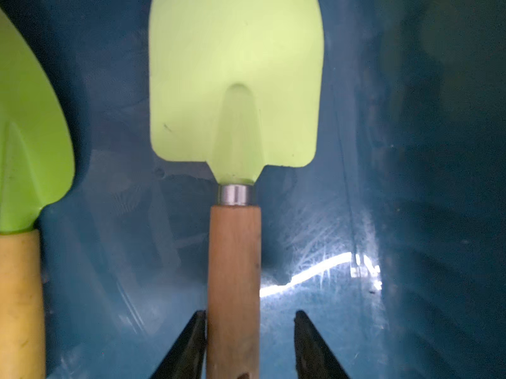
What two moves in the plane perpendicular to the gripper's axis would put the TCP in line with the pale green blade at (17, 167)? 0.113 m to the left; 0.049 m up
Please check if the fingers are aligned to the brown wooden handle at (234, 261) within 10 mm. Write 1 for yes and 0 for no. 0
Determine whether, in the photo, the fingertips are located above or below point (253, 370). above
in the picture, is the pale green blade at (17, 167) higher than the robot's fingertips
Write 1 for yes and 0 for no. 1
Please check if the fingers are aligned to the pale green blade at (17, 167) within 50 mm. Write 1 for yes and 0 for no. 0
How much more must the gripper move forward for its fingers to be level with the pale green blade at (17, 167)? 0.031 m
